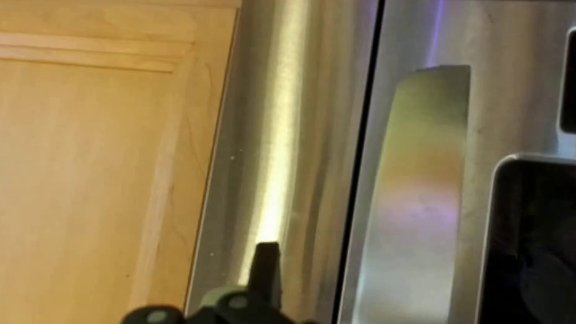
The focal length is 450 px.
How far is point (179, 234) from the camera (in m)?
0.312
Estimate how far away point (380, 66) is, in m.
0.216
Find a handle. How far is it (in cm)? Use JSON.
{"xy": [415, 208], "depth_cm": 18.3}
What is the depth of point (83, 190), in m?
0.342
